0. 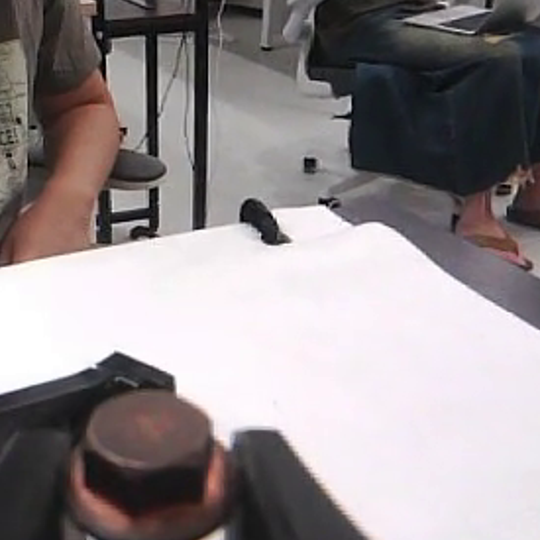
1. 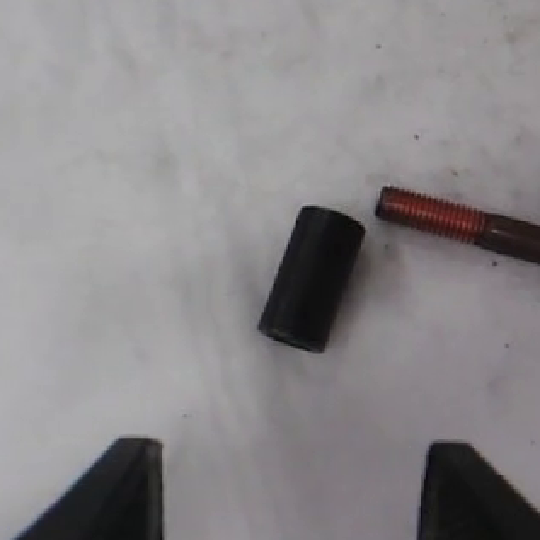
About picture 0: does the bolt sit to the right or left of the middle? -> left
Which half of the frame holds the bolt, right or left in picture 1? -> right
